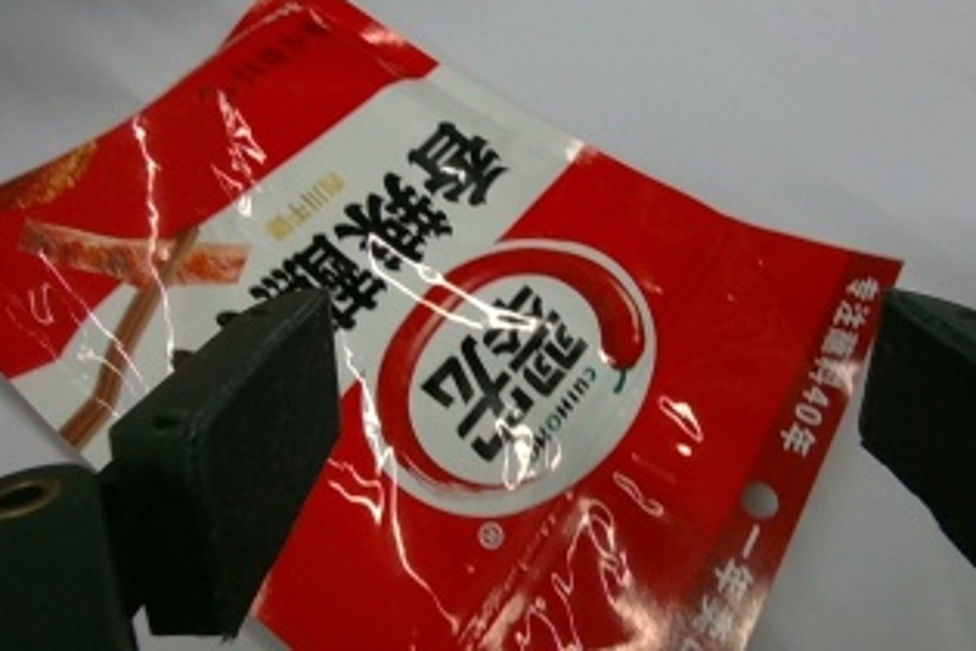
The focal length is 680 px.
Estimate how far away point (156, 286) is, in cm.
16.1
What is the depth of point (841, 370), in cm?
16.6
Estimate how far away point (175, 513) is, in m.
0.063
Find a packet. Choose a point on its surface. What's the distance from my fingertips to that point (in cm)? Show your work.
Where the fingertips would meet: pixel (594, 317), depth ~ 11.2 cm
Packet: pixel (602, 342), depth ~ 17.7 cm
Ahead = object depth - fingertip depth = 17.7 - 11.2 = 6.5 cm
Right of the fingertips ~ 0.7 cm
Down from the fingertips ~ 1.0 cm
Straight-line distance = sqrt(ahead**2 + right**2 + down**2) = sqrt(6.5**2 + 0.7**2 + 1.0**2) = 6.6 cm
